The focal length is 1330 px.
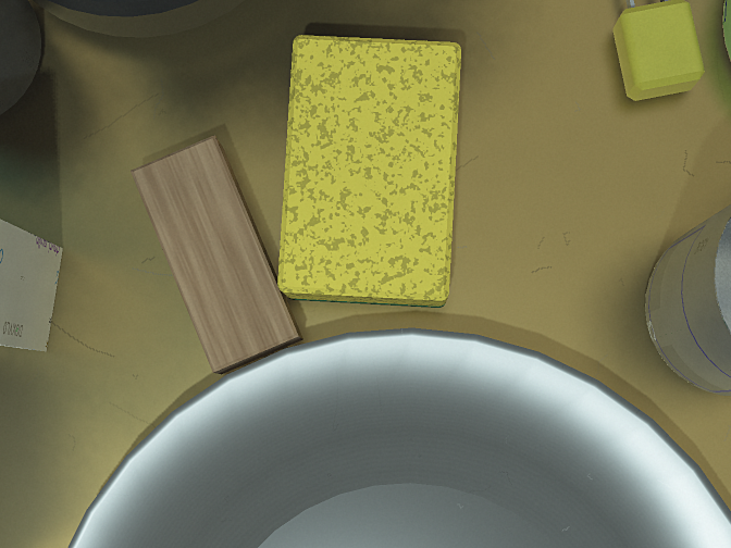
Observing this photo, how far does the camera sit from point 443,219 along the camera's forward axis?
470 millimetres

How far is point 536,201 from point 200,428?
153mm

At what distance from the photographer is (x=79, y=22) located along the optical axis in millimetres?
504

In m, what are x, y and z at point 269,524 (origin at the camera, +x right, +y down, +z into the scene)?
(-0.036, 0.093, 0.491)

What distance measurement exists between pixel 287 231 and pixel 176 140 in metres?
0.071

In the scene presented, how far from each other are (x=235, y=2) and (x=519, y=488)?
21.3cm

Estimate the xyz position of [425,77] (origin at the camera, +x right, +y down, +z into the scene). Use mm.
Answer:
(22, -70, 475)

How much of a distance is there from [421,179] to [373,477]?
4.42 inches

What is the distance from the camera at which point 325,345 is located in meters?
0.479

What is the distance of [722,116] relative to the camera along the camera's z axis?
506 mm

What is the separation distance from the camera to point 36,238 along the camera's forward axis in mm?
473

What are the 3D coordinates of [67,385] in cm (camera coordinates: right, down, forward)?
(-11.3, 4.2, 50.4)

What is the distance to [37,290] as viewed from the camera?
483 mm

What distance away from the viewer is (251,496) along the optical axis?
489 millimetres

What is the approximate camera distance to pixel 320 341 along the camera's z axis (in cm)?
47.9

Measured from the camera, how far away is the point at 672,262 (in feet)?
1.495

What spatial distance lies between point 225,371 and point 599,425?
139 millimetres
